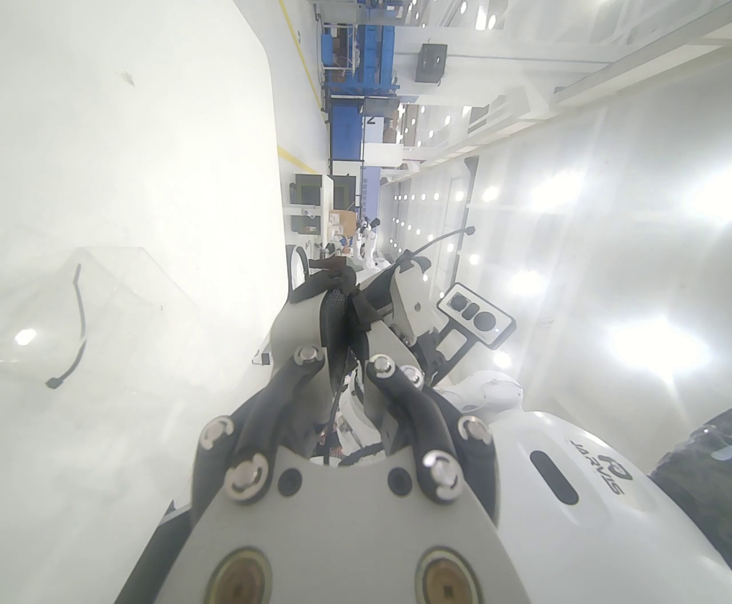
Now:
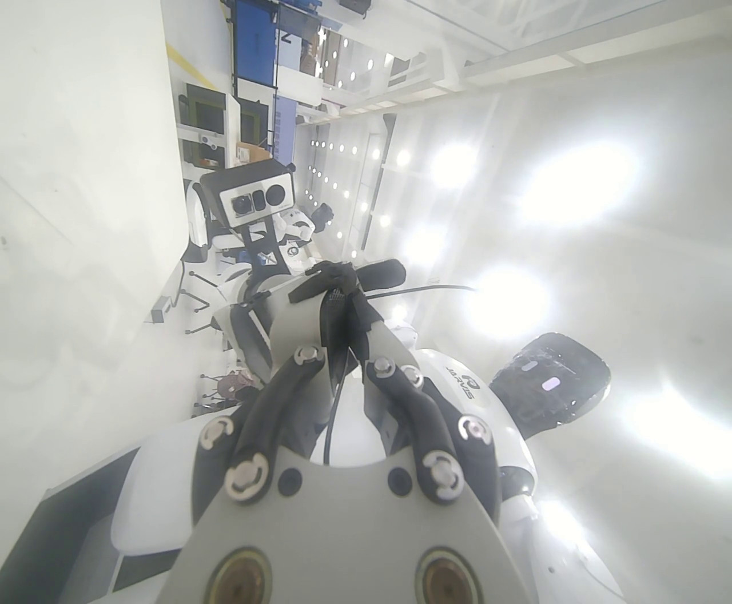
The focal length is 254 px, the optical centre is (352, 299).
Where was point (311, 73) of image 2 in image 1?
[392, 141]
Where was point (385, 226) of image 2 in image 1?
[476, 264]
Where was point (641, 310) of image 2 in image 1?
out of view
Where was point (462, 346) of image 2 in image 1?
[600, 408]
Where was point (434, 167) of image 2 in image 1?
[530, 197]
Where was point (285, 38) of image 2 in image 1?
[370, 121]
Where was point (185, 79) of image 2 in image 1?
[294, 171]
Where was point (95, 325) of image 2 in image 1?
[210, 369]
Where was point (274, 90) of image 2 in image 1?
[361, 163]
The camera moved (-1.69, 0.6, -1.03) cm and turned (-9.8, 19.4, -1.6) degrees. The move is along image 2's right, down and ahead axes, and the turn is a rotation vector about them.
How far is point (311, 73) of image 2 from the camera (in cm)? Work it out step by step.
Match in image 1: (392, 141)
Lens distortion: small
Corrected for the turn = (392, 141) rotated by (9.8, -19.4, 1.6) degrees = (310, 73)
Disparity in x = 310 − 311 = -1 px, too small to triangulate
Depth by eye ≈ 530.9 cm
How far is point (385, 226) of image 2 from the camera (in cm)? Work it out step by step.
Match in image 1: (476, 264)
Lens distortion: small
Corrected for the turn = (476, 264) rotated by (9.8, -19.4, 1.6) degrees = (385, 226)
Disparity in x = 385 − 385 = 0 px, too small to triangulate
Depth by eye ≈ 578.1 cm
